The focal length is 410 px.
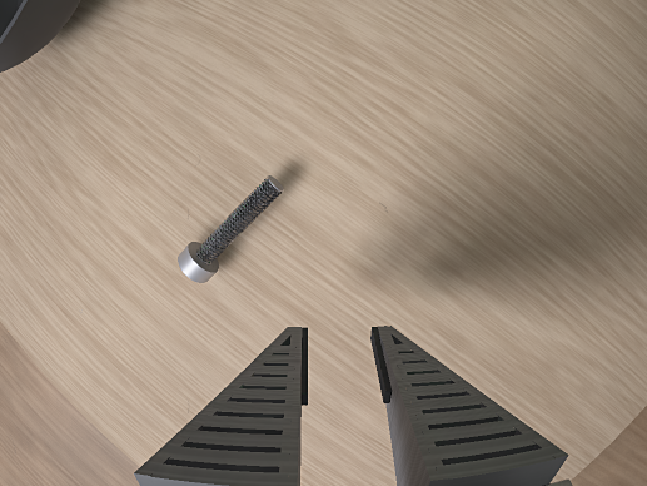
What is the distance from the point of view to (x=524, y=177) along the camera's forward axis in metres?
0.13

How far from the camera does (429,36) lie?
127 mm

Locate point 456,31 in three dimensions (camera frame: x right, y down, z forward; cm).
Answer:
(4.7, -7.4, 12.4)

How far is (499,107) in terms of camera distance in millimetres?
126

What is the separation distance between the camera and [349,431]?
159 mm

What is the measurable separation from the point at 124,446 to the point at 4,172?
0.572 feet

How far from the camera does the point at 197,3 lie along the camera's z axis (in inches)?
5.58

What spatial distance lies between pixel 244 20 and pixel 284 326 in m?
0.12

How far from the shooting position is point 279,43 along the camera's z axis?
138 millimetres

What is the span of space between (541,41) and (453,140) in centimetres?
5.1

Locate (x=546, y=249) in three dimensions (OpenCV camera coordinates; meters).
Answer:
(0.080, 0.003, 0.130)

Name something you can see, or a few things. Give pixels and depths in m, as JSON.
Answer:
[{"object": "bolt", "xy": [204, 256], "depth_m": 0.146}]

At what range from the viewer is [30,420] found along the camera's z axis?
21.6 centimetres

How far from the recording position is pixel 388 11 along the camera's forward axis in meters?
0.13

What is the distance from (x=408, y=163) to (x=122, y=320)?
14.7 cm
